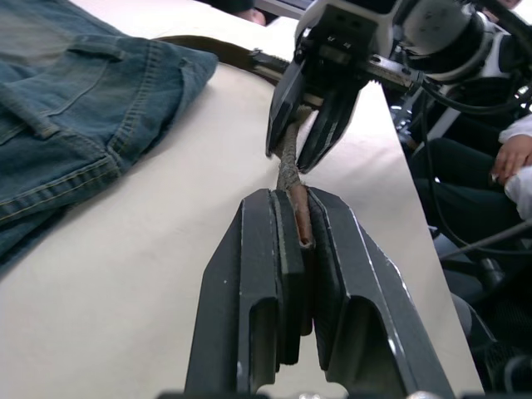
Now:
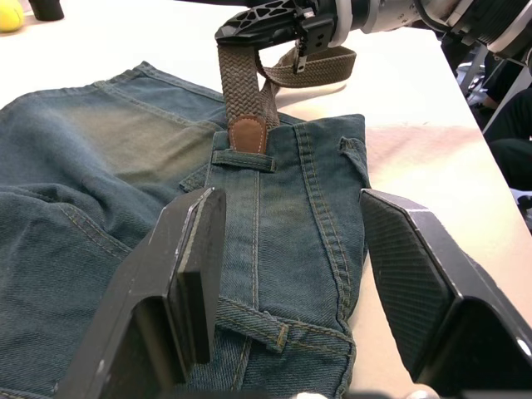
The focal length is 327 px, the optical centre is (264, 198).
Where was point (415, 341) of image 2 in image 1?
on the gripper
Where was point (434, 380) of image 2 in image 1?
on the gripper
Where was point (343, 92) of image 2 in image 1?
hidden
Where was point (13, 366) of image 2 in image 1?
out of view
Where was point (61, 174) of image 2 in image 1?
out of view
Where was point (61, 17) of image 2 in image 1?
out of view
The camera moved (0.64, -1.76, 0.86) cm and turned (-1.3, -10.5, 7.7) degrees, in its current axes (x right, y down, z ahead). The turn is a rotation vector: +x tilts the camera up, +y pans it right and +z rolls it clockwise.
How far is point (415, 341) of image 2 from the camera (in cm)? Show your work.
Same point in image 1: it moves with the camera, so can't triangulate
Estimated depth ≈ 6.7 cm
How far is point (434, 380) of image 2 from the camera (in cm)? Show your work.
Same point in image 1: it moves with the camera, so can't triangulate
Estimated depth ≈ 6.6 cm
